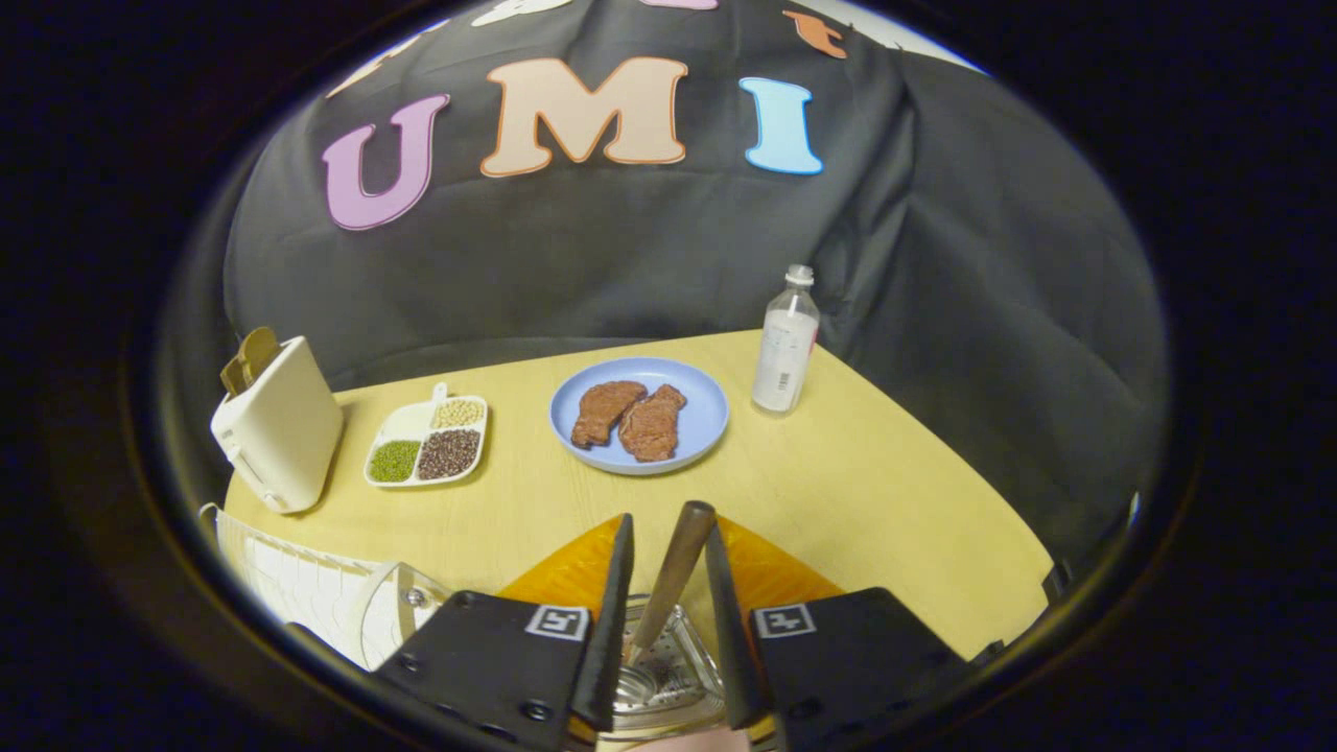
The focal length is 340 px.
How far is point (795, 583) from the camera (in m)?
0.08
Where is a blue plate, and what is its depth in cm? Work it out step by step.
Position in the image: (703, 419)
Edge pixels: (549, 416), (728, 416)
Span in the image = 728 − 549 = 179 px
Actual span ≈ 21.6 cm
Distance = focal length × actual span / span in the image = 340 × 21.6 / 179 = 41.0 cm
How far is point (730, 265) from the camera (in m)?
0.69
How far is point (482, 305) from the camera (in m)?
0.59
